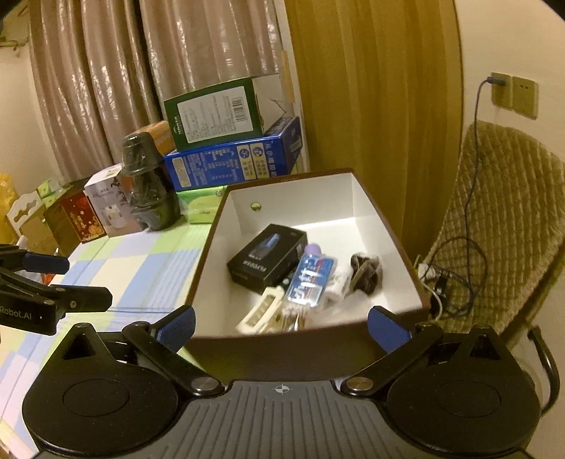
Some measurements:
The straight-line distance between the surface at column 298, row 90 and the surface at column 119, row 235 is 65.1 centimetres.
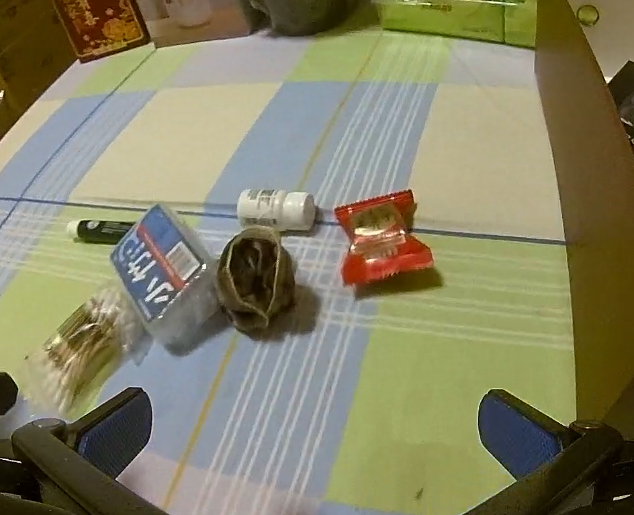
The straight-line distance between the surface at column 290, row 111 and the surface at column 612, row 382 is 34.5 centimetres.
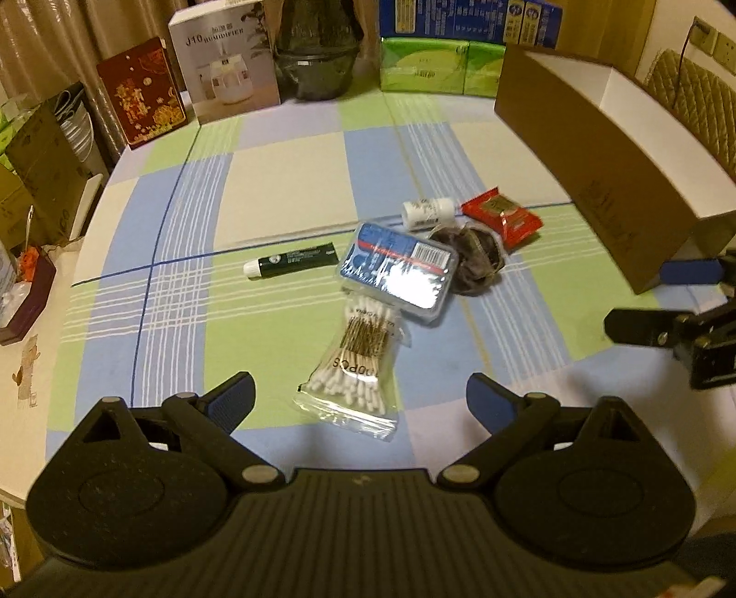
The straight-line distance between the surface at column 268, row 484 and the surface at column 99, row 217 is 46.9 centimetres.
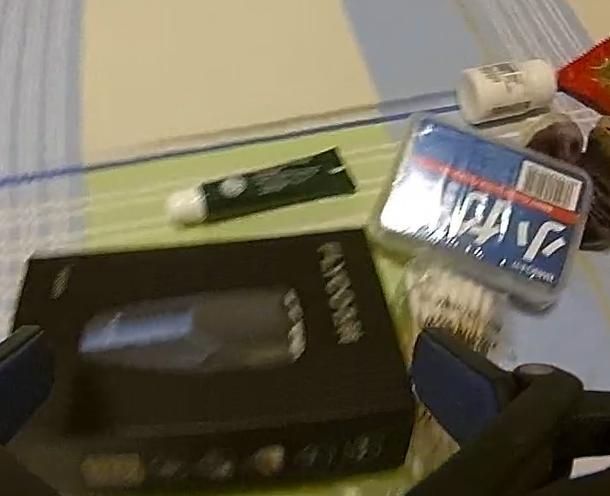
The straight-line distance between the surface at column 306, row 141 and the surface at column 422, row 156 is 6.6 centimetres.
